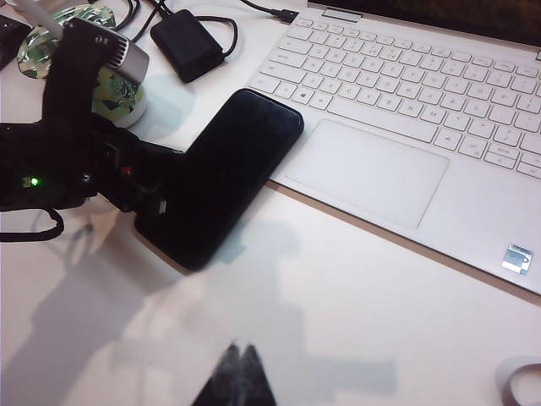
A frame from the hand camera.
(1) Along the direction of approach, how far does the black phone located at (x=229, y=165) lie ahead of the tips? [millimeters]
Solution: Roughly 236 mm.
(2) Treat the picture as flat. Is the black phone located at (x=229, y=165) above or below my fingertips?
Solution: Above.
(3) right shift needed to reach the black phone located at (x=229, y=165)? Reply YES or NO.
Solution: NO.
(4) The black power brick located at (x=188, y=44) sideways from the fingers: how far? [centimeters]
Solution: 9.3 cm to the left.
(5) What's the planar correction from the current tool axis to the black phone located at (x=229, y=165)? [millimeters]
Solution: 36 mm to the left / 65 mm down.
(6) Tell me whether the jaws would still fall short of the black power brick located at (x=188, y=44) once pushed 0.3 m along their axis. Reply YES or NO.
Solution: YES.
